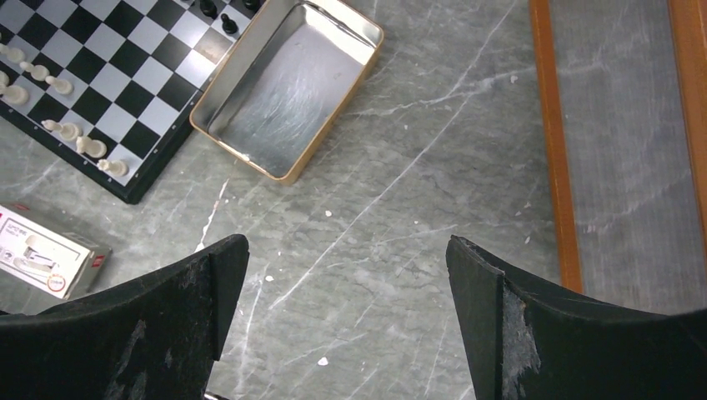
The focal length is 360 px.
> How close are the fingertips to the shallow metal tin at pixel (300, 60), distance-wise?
31.8 centimetres.
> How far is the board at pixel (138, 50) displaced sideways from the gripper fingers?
Left by 23.4 centimetres.
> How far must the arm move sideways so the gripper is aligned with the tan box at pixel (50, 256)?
Left by 29.7 centimetres.
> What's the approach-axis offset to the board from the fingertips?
28.8 centimetres.
